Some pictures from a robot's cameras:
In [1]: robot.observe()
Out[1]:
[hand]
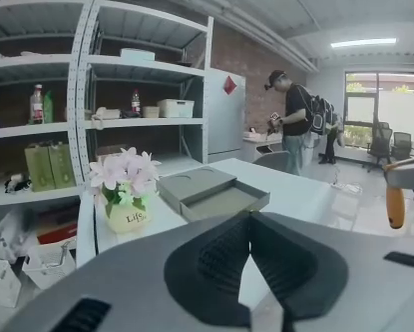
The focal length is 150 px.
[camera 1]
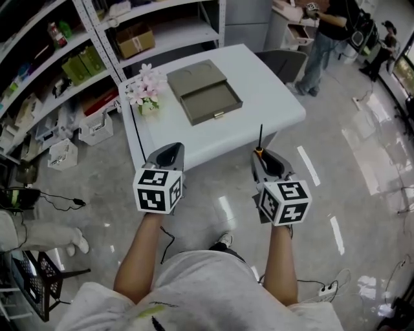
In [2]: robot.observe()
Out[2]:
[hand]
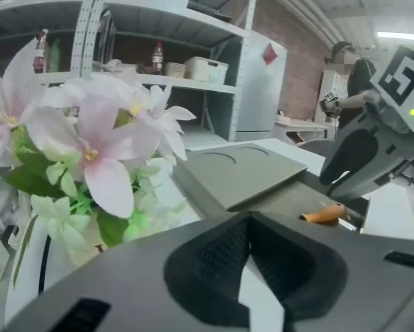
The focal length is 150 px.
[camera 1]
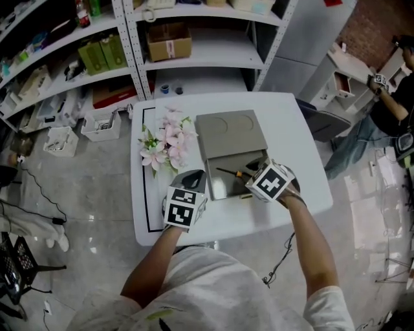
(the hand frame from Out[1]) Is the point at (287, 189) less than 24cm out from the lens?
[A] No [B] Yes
[A]

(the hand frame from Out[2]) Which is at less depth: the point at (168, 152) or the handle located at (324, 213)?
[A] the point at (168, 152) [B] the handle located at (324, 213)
[A]

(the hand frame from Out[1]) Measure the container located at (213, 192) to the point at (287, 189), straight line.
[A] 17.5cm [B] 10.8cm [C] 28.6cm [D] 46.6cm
[C]

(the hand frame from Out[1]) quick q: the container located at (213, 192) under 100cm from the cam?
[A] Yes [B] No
[A]

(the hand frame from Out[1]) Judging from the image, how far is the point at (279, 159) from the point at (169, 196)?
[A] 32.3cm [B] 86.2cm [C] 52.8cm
[B]

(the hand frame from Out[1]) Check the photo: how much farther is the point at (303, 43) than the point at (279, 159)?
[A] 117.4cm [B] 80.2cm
[A]

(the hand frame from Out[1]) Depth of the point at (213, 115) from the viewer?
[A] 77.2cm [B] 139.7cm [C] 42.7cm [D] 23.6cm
[B]

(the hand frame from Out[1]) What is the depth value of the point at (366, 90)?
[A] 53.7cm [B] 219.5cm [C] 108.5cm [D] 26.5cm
[B]

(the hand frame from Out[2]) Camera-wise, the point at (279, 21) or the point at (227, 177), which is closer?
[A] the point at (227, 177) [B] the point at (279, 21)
[A]

